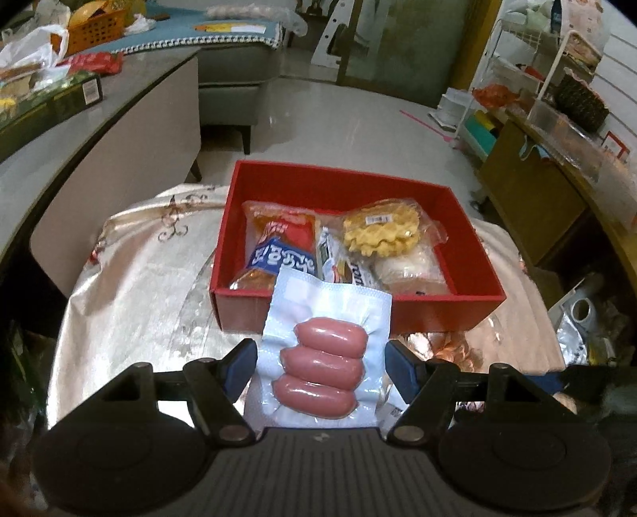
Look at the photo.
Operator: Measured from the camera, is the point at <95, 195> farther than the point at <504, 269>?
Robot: no
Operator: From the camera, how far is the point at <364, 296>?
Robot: approximately 0.155 m
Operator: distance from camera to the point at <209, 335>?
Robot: approximately 0.256 m
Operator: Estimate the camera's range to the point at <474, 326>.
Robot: approximately 0.307 m
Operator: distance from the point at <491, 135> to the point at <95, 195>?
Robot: approximately 1.249 m
